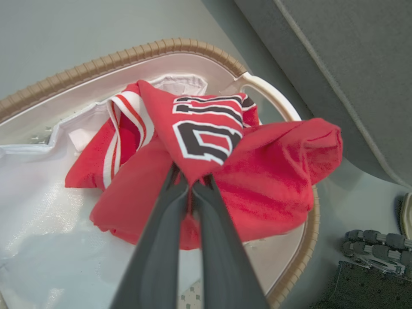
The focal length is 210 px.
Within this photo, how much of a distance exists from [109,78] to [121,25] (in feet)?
0.709

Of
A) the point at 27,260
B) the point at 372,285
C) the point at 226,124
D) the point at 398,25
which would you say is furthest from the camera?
the point at 372,285

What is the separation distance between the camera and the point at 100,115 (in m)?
0.176

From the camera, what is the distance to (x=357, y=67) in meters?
0.269

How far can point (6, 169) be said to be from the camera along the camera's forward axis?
144 mm

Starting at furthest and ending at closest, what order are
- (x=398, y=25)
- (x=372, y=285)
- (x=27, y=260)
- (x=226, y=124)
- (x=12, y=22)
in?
1. (x=372, y=285)
2. (x=12, y=22)
3. (x=398, y=25)
4. (x=27, y=260)
5. (x=226, y=124)

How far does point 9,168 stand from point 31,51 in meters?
0.205

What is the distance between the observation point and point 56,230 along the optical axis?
19.5 cm

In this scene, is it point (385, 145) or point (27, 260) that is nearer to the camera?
point (27, 260)

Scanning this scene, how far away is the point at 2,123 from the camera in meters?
0.123

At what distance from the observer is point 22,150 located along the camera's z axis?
14.7 centimetres

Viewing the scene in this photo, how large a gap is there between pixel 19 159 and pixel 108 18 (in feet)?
0.876

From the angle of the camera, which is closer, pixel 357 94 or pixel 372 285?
pixel 357 94

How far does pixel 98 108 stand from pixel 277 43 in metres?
0.292

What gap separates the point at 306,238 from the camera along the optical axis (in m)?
0.207

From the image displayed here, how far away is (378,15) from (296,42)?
0.319 ft

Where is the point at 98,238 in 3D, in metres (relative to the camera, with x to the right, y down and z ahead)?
(-0.112, 0.089, 0.211)

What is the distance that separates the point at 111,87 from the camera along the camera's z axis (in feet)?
0.546

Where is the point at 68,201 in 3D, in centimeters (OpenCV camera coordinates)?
(-14.1, 4.9, 20.3)

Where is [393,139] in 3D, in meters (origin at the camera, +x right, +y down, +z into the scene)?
(0.247, -0.020, 0.291)

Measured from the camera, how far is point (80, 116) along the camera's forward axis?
164 mm

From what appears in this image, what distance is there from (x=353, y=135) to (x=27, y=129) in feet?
1.335

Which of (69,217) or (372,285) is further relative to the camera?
(372,285)
